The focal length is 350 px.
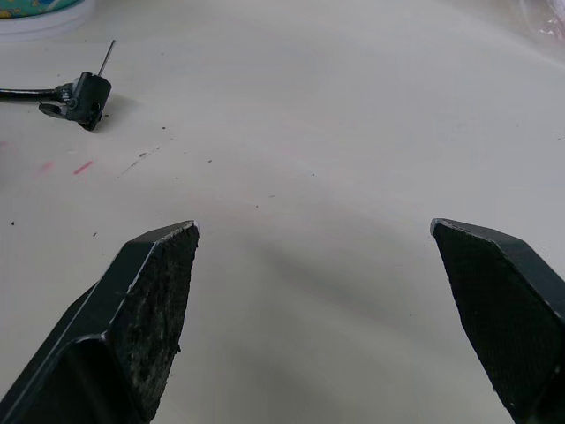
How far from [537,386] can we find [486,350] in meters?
0.015

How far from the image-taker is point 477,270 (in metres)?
0.079

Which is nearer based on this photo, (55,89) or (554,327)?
(554,327)

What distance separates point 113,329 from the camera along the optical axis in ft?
0.186

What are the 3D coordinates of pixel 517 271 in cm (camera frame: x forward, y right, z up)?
(6.6, 4.5, -1.2)

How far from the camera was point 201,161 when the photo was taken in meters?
0.203

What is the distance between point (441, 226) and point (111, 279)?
0.082m

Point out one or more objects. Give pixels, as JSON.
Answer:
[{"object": "needle", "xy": [107, 57]}]

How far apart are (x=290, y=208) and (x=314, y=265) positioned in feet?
0.133

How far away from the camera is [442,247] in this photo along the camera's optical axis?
3.76 inches

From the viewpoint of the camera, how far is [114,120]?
8.74 inches

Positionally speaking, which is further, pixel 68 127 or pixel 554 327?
pixel 68 127

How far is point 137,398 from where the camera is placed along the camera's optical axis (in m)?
0.063

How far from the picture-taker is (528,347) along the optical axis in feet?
0.206

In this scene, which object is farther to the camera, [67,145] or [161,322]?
[67,145]

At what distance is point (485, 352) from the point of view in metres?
0.076

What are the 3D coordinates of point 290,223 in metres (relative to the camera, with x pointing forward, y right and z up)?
(0.172, 0.004, -0.007)
